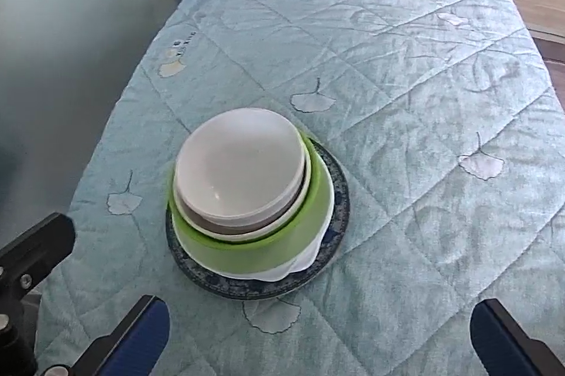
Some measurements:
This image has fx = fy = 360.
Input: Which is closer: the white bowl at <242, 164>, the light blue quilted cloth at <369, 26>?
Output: the white bowl
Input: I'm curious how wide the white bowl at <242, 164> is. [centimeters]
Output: 9.3 centimeters
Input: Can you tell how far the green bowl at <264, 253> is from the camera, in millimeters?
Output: 240 millimeters
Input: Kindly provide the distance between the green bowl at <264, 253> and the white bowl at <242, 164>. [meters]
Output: 0.063 meters
